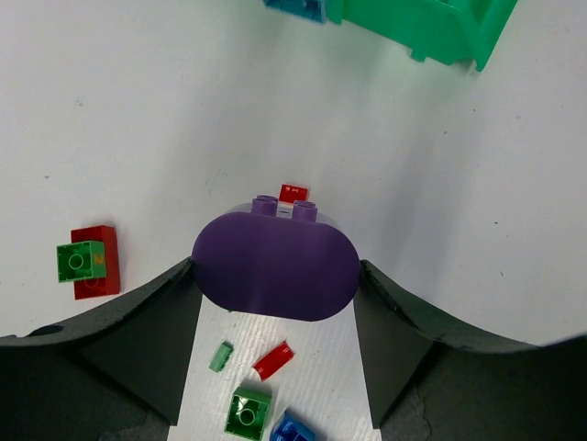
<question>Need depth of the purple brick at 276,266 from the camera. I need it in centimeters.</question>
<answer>The depth is 13.1 centimeters.</answer>
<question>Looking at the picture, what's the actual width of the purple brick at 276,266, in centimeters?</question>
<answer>Probably around 3.8 centimeters.</answer>
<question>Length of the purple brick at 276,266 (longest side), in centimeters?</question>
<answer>Maybe 6.2 centimeters.</answer>
